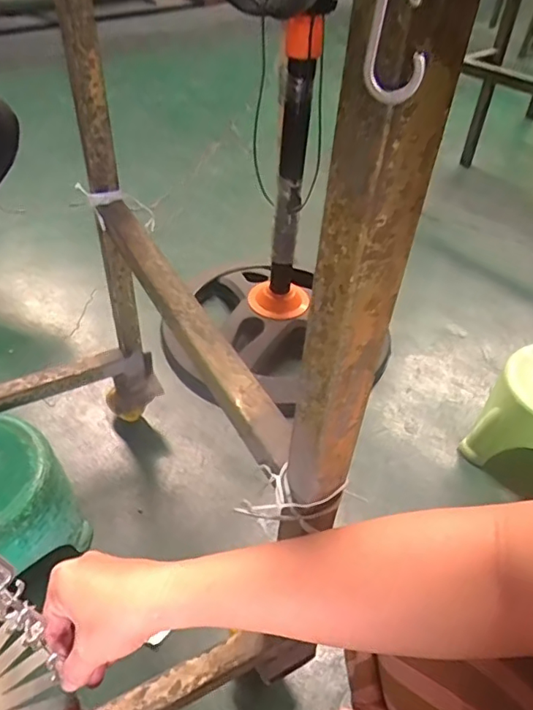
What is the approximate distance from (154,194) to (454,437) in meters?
1.019

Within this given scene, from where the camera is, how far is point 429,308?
1287 mm

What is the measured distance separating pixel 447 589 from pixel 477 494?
26.32 inches

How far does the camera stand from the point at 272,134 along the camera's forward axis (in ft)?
3.022

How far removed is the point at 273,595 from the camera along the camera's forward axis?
31.4 centimetres

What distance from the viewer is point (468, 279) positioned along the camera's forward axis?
138.2 cm

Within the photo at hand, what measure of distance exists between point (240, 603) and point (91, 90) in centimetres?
52.1

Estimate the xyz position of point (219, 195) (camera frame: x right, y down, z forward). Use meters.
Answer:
(-0.141, -0.476, 1.637)

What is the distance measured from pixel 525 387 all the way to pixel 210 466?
1.668 ft

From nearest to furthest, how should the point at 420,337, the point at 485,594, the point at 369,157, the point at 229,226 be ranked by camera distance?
the point at 369,157
the point at 485,594
the point at 420,337
the point at 229,226

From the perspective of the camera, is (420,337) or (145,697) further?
(420,337)

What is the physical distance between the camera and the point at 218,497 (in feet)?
2.724

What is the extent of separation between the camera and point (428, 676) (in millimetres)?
339

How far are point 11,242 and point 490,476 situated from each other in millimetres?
1170

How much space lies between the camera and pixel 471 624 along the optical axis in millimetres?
290

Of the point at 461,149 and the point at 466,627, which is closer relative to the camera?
the point at 466,627

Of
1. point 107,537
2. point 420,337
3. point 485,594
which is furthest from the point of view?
point 420,337

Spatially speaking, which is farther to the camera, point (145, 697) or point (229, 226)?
point (229, 226)

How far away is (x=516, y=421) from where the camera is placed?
0.842 metres

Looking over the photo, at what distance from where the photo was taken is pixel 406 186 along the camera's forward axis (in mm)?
210

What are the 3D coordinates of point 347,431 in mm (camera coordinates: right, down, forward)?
(47, 45, 314)

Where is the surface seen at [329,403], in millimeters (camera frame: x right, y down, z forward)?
(33, 26, 287)

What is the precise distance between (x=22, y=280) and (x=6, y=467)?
0.673 meters
